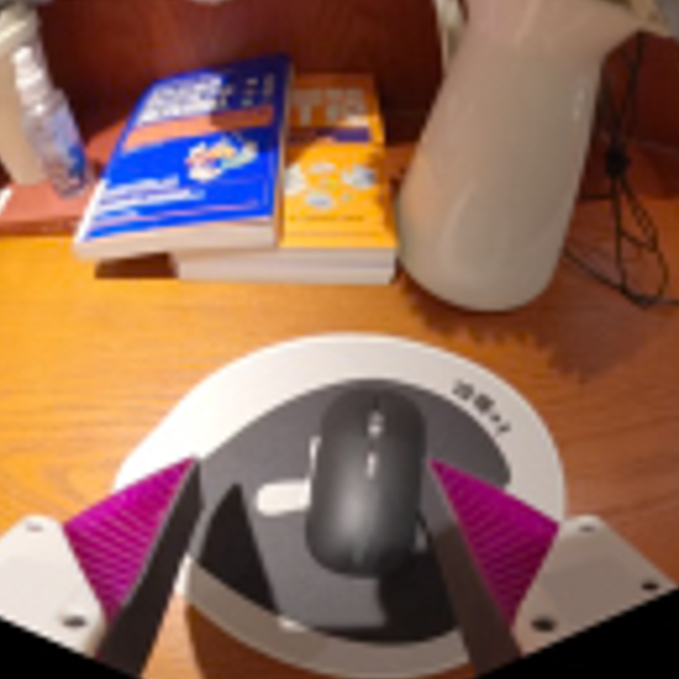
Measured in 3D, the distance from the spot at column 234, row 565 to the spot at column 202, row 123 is 0.312m.
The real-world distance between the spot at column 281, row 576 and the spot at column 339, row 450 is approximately 0.078m.
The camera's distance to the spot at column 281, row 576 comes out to 0.223m.
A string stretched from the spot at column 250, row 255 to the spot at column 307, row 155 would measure 0.095m.
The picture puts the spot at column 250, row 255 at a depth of 0.291m.
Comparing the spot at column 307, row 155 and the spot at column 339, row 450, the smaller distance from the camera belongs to the spot at column 339, row 450.
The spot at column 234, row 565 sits 0.224m from the camera.
